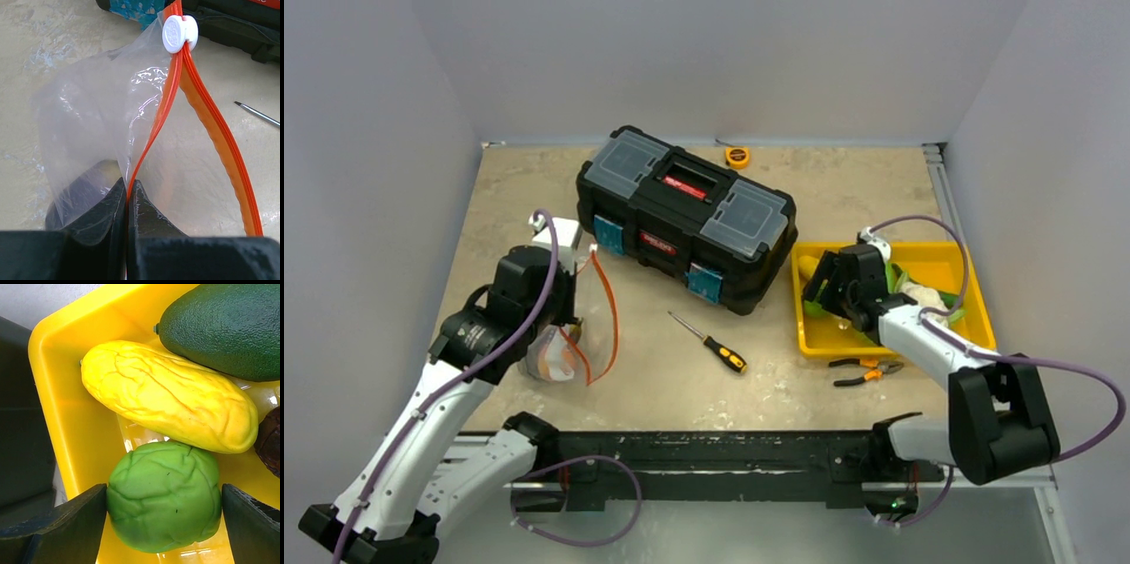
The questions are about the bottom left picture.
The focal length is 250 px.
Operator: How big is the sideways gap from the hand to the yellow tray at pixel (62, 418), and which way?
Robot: left 6.1 centimeters
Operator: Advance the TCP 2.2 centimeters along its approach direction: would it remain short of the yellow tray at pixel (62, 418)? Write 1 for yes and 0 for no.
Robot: 1
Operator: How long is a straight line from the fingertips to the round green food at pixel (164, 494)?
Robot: ~2.3 centimeters
